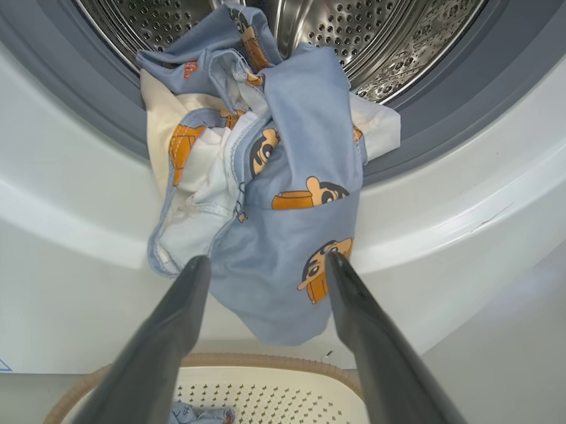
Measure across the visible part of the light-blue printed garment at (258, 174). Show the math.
Real span ≈ 11.4 cm
Endpoints: (167, 179), (362, 169)
Span in the image = sqrt((362 - 167)^2 + (179 - 169)^2) = 195 px
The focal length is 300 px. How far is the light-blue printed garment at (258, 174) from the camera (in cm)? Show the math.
Distance from the camera = focal length * real span / span in the image = 300 * 11.4 / 195 = 17.5 cm
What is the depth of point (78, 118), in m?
0.157
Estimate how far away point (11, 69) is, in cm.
13.5
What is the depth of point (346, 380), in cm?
29.0
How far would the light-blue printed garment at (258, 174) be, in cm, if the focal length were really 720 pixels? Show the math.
Distance from the camera = focal length * real span / span in the image = 720 * 11.4 / 195 = 42.1 cm
